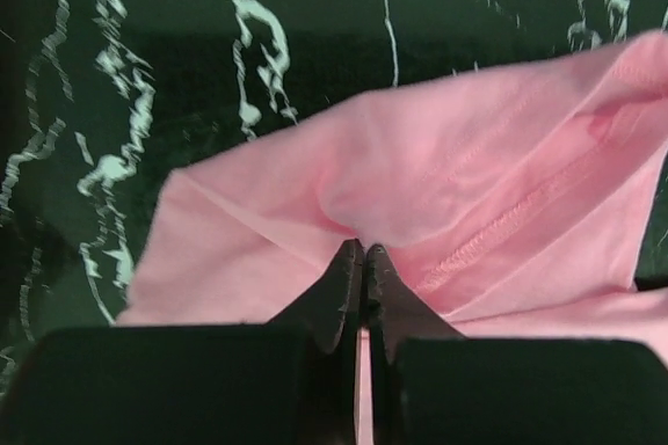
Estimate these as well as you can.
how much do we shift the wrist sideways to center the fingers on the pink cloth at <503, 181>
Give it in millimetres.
Right 51 mm

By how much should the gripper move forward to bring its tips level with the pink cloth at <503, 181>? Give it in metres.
Around 0.032 m

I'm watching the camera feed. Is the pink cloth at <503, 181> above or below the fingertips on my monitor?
Above

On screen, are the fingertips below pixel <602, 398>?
No

